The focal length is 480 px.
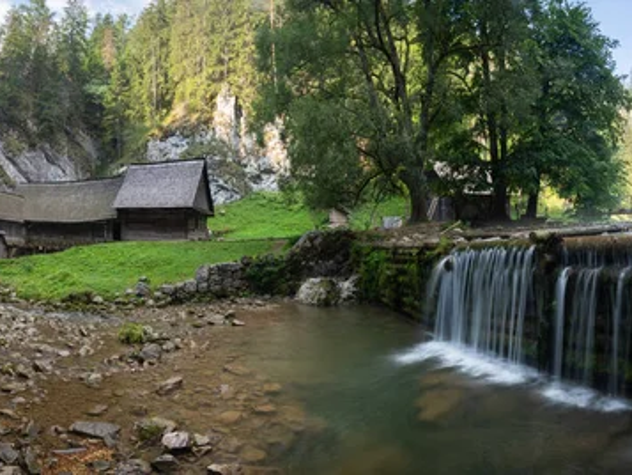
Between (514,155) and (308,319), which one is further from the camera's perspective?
(514,155)

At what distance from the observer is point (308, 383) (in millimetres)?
8286

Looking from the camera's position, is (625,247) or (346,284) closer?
(625,247)

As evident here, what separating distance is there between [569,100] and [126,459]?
27993mm

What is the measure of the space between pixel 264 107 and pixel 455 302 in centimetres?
1353

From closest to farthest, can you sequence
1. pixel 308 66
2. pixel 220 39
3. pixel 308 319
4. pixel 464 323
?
pixel 464 323 < pixel 308 319 < pixel 308 66 < pixel 220 39

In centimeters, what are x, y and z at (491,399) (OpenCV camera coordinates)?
(268, 249, 756)

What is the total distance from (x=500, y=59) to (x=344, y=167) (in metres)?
9.61

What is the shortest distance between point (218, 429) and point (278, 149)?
56.8 metres

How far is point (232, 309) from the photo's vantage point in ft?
53.7

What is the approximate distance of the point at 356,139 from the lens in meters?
20.4

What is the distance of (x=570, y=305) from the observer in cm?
847

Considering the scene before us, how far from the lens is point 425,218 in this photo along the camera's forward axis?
829 inches

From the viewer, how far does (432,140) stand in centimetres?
2623

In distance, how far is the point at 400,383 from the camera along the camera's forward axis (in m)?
8.42

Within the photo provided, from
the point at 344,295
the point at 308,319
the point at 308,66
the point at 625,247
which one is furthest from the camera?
the point at 308,66

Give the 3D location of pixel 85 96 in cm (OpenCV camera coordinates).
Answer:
(-3557, -2171, 7238)

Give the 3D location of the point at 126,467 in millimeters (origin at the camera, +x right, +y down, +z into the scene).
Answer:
(-1972, 2377, 4894)

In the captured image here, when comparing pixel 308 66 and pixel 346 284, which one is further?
pixel 308 66

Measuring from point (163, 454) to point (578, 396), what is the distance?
20.0 feet

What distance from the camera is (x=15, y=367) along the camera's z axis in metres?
7.65

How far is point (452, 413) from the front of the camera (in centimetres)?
693

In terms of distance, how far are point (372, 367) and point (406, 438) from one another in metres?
3.38
